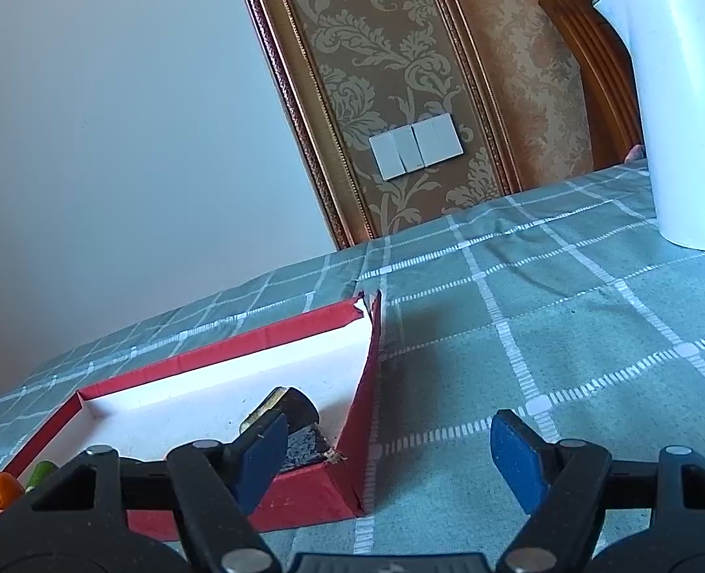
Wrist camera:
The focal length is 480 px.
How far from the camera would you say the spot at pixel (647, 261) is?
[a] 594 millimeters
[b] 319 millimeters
[b]

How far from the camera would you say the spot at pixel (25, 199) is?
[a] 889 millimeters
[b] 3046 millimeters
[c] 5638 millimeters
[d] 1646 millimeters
[a]

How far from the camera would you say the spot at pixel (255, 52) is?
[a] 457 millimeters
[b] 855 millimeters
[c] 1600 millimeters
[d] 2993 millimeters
[b]

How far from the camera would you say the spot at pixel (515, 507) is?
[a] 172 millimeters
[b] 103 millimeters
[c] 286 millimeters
[a]

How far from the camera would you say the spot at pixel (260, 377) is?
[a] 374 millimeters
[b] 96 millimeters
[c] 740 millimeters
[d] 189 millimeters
[a]

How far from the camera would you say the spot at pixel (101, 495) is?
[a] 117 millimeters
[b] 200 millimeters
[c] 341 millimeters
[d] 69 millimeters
[d]

